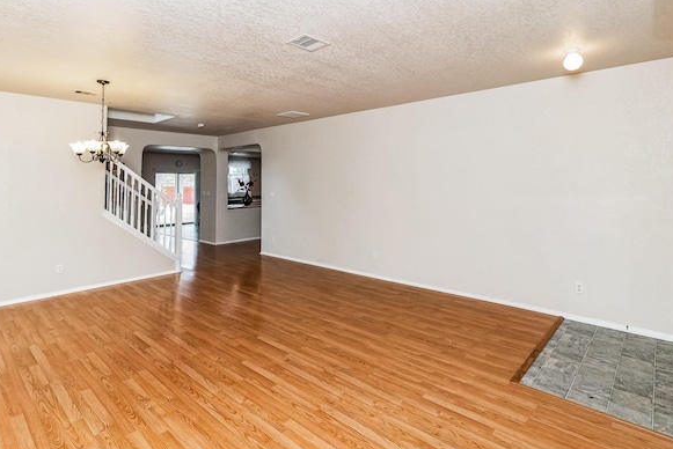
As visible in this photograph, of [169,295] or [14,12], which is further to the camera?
[169,295]

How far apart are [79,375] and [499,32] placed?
4.28 meters

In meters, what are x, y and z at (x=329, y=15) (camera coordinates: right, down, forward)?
(-0.05, -1.48, 2.52)

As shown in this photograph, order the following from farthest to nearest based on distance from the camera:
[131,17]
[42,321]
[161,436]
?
[42,321] > [131,17] > [161,436]

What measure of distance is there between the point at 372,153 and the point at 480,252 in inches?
91.3

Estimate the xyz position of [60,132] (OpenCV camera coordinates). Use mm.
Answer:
(-3797, -1271, 5015)

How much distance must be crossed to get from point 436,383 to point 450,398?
0.21 meters

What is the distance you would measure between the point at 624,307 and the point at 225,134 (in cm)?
804

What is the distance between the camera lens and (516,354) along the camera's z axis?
3.14 m

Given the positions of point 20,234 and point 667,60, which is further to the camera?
point 20,234

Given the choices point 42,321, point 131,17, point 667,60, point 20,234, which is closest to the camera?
point 131,17

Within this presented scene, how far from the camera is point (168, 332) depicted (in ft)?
12.0

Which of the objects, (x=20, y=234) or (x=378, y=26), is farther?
(x=20, y=234)

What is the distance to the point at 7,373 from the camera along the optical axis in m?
2.89

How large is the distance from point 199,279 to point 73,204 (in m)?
2.03

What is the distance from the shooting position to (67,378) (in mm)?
2789

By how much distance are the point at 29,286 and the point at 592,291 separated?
22.8ft

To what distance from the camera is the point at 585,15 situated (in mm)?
2501

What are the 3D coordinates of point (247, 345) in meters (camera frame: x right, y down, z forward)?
(-0.83, 1.14, 3.36)

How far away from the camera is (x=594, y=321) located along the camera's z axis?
150 inches

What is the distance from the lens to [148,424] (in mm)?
2237

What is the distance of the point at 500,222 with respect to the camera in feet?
14.6

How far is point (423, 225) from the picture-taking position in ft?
17.0
